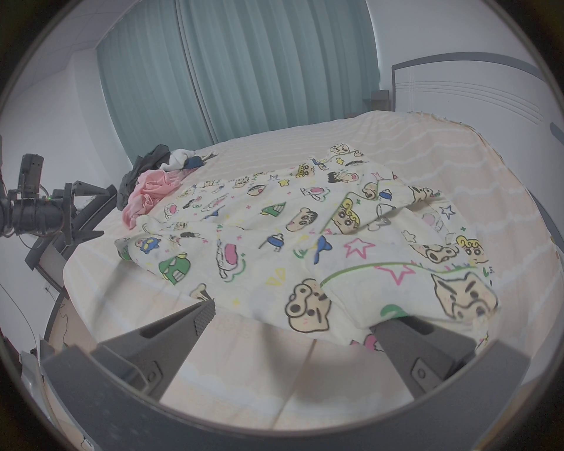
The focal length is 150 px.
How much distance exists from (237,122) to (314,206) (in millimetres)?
1561

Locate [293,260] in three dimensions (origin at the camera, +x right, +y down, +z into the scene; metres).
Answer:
(0.013, 0.037, 0.163)

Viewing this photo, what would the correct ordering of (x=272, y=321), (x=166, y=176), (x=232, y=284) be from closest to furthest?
(x=272, y=321) < (x=232, y=284) < (x=166, y=176)

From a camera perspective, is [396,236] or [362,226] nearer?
[396,236]

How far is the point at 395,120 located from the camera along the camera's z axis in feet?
1.363

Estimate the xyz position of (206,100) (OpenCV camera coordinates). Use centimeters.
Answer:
(-76.0, -126.3, 116.7)

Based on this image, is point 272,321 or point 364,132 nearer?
point 272,321

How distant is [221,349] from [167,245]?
182 mm

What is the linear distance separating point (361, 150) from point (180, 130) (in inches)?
75.16

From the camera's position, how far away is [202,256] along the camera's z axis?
183 millimetres

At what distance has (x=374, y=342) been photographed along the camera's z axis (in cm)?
8.6

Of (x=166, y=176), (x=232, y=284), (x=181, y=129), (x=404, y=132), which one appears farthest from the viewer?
(x=181, y=129)

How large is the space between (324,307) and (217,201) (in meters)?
0.295

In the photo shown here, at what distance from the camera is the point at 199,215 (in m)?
0.293

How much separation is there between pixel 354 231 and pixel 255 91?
1.594 meters

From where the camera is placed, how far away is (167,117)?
125.3 centimetres

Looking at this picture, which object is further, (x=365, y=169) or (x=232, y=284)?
(x=365, y=169)

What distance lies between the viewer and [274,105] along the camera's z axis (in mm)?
1193

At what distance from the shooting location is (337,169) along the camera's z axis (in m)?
0.311

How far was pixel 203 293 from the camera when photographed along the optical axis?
14.9 cm

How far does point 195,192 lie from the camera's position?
385 millimetres

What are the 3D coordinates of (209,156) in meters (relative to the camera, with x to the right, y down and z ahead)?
(-0.414, -0.397, 0.772)

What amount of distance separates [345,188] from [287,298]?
20.2cm
